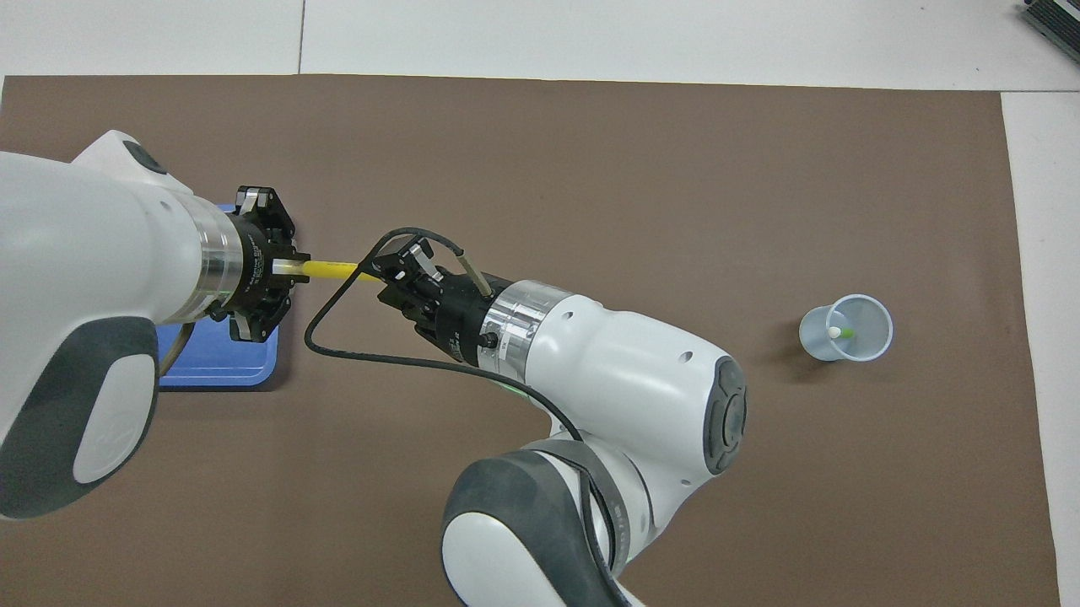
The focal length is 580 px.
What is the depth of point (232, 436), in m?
0.846
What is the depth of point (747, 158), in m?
0.925
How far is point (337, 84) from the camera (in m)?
0.925
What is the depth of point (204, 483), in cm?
82.8
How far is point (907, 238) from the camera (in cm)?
89.7
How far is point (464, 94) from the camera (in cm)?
92.9
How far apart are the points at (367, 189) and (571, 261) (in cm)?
33.8
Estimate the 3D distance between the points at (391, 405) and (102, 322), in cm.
58.4
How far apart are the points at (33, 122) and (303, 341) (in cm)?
57.8
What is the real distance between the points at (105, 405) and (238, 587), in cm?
66.4
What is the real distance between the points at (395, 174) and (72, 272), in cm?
67.3
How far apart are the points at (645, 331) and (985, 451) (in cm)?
79.5
